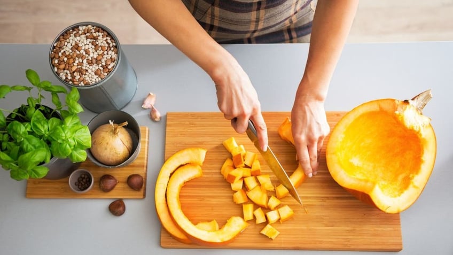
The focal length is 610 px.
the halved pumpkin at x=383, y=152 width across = 20.7 centimeters
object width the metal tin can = 11.6 centimeters
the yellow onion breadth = 7.9 centimeters
